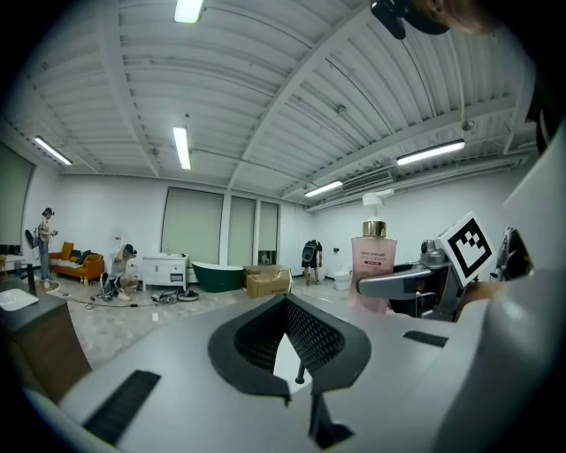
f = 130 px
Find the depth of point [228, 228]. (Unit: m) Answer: Point [228, 228] sits about 3.696 metres away.
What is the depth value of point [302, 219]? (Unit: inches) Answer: Depth: 192.7 inches.
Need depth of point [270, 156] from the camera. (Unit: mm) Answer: Estimated at 2485 millimetres.
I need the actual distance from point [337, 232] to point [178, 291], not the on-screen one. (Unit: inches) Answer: Around 178.9 inches, point to point.
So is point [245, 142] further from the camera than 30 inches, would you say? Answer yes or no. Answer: yes
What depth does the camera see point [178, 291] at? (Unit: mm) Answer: Somewhere near 2106 millimetres.
